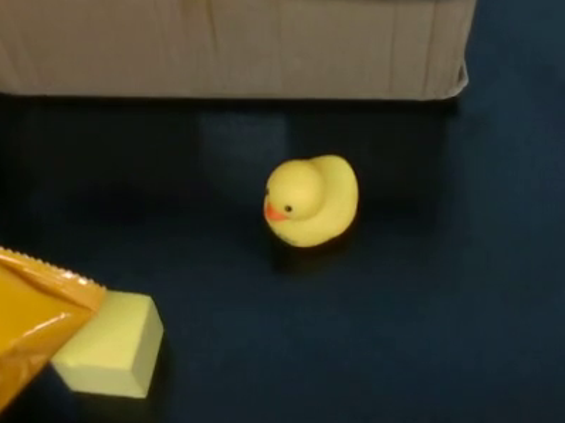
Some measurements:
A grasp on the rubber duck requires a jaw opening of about 5 centimetres.
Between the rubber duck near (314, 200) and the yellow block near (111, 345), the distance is 12 centimetres.
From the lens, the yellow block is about 37 centimetres away.
